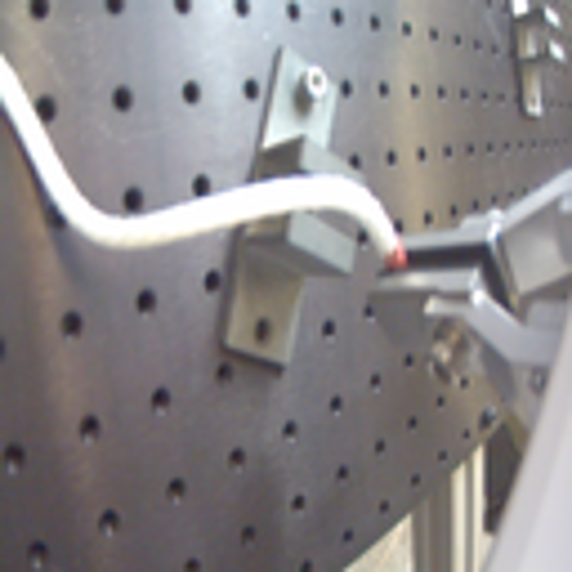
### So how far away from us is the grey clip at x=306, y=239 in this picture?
5.8 in

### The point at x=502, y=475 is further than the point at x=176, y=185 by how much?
36.2 in

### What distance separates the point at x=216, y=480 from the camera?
6.4 in

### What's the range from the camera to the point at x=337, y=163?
6.1 in

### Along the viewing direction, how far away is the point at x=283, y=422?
7.1 in

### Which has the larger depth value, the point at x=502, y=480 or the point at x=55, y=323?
the point at x=502, y=480

